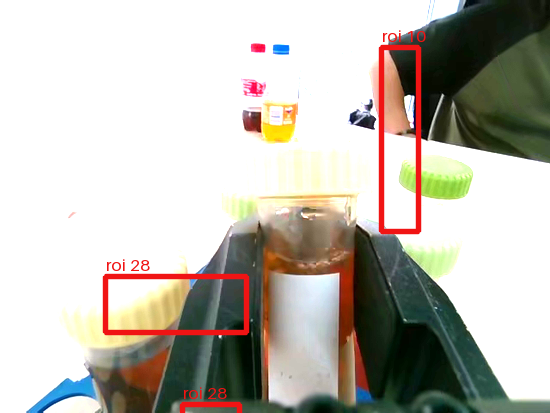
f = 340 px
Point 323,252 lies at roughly 82mm from the camera.
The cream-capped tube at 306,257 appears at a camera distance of 82mm.
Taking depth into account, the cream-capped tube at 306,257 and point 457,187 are 125mm apart.
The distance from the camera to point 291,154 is 76mm.
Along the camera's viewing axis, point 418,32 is 820mm out.
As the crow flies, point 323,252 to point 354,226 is 13mm.
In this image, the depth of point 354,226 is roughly 88mm.
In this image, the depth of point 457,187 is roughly 171mm.
